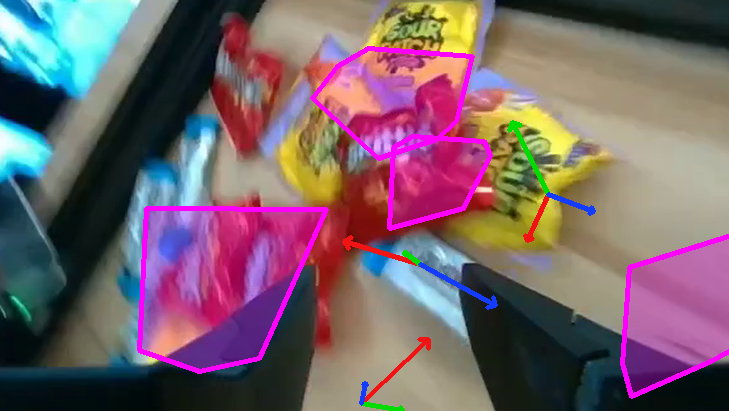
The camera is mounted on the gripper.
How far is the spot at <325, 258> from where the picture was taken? 0.21 meters
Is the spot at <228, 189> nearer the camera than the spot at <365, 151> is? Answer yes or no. no
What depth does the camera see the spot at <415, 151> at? 0.20 meters
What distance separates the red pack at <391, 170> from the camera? 0.20 meters
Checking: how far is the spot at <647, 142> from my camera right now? 0.17 meters
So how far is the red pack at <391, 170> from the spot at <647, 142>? 0.11 meters
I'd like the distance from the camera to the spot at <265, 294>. 0.08 meters
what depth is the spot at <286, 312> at 0.08 meters
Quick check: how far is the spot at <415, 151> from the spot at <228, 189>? 0.14 meters
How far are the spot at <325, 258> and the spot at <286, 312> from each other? 0.14 meters
